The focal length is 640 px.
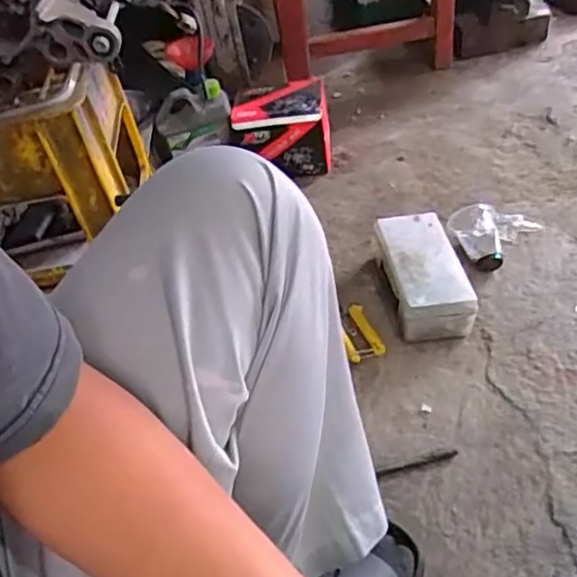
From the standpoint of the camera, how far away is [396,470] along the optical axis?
0.766 m

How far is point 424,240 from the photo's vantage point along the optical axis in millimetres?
950

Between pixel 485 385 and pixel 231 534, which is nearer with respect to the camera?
pixel 231 534

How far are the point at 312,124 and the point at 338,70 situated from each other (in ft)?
1.500

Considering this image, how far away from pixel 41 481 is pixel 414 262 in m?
0.667

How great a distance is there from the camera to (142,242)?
15.71 inches

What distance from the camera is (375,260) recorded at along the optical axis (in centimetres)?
102.4

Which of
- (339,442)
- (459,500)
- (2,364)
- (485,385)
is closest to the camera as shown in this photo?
(2,364)

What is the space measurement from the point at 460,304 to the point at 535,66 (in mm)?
917

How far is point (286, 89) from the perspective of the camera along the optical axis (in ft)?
4.071

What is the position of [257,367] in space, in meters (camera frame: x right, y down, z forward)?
(-0.021, 0.051, 0.417)

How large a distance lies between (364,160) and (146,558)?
1.014 m

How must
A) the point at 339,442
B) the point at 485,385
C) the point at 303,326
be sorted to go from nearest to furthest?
the point at 303,326
the point at 339,442
the point at 485,385

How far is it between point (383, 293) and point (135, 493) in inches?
27.26

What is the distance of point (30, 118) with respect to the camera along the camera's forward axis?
2.368ft

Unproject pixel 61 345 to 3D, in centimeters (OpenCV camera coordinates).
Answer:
(-12.5, 3.1, 34.6)

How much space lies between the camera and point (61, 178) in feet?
2.566

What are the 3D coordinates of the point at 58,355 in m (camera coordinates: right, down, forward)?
(-0.125, 0.036, 0.341)

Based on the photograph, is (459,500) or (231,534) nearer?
(231,534)

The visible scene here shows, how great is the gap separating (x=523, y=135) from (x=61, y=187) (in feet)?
2.892

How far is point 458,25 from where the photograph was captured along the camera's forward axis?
1565 millimetres

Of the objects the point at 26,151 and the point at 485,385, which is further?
the point at 485,385

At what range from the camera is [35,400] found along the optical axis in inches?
12.69
